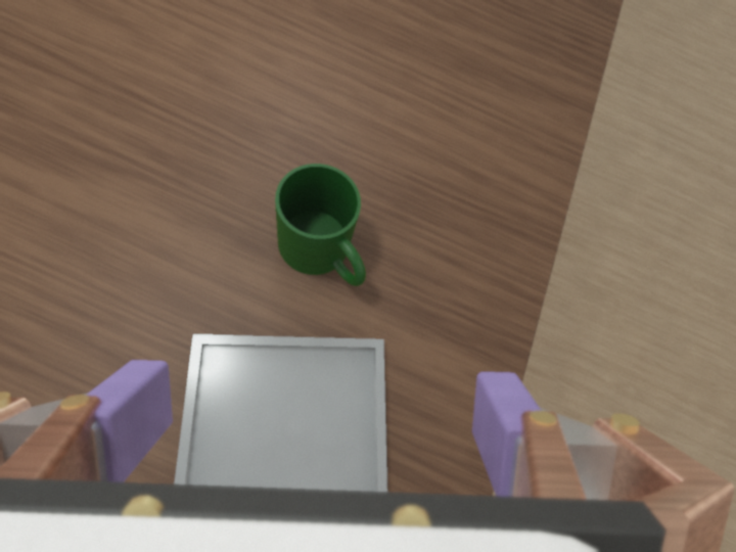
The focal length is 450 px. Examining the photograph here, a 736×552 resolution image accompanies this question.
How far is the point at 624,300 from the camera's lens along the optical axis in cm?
156.3

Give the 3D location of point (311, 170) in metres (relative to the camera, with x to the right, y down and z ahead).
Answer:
(-0.050, -0.093, 0.390)

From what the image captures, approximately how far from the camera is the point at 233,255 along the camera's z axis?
43.5 cm

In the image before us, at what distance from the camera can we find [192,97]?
49.0 cm

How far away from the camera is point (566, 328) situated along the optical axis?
1.488m

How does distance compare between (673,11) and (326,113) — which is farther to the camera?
(673,11)

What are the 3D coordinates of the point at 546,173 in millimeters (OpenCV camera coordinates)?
(214, -123, 534)

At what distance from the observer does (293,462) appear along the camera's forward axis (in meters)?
0.377

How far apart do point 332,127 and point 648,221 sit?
1636 mm

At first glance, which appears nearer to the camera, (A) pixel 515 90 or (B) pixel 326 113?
(B) pixel 326 113

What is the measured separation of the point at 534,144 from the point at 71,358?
0.538 meters

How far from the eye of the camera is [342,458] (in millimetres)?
384

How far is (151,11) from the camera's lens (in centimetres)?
52.2

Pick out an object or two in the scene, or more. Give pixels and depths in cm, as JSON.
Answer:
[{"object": "mug", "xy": [319, 213], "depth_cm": 46.2}, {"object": "tray", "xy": [284, 413], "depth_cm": 38.9}]

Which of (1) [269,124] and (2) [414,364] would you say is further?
(1) [269,124]

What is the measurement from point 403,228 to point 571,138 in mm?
264

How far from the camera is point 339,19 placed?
1.859 feet

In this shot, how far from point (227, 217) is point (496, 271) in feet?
0.935
